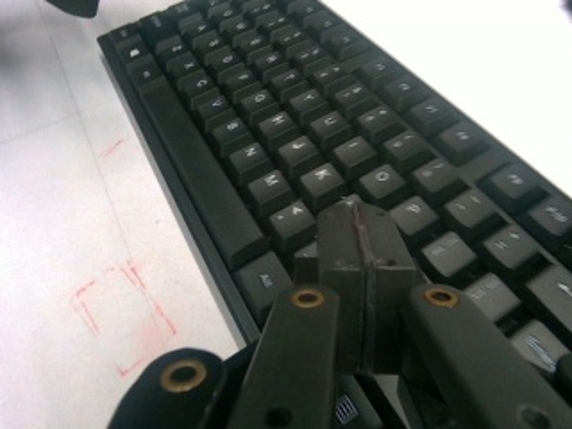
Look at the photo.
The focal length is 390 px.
(1) For my depth test, please say which of the space bar at (197,176) and the spot at (497,68) is the farther object.
Solution: the spot at (497,68)
(2) For my depth test, please say which of the spot at (154,24) and the spot at (512,158) is the farther object.
Solution: the spot at (154,24)
(3) For my depth test, please say which of the spot at (276,201) and the spot at (170,134) is the farther object.
Solution: the spot at (170,134)
(4) Please give distance of the space bar at (197,176) from the spot at (276,201).
Solution: 3.8 cm
(5) Find the distance between the spot at (77,317) and the camera.
Solution: 15.8 cm
(6) Say the depth of the spot at (379,133).
Solution: 16.3 cm
(7) Calculate the distance from the spot at (497,68) to the spot at (170,134).
Solution: 18.0 cm
